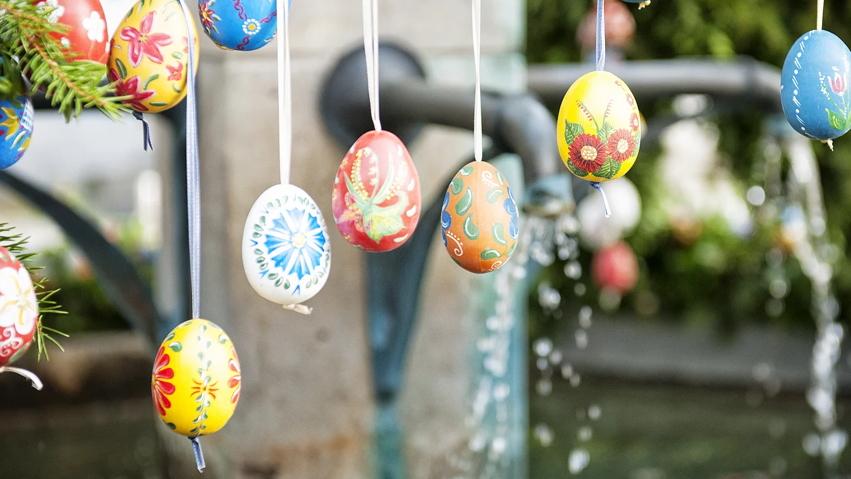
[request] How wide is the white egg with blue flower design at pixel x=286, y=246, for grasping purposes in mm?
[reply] 43 millimeters
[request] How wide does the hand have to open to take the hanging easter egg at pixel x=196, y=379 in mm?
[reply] 42 millimeters
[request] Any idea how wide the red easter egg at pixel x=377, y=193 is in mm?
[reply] 43 millimeters
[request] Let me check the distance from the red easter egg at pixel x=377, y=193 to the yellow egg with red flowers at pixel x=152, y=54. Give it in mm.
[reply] 131 millimeters
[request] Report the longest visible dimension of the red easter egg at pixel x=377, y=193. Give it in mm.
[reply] 61 millimeters
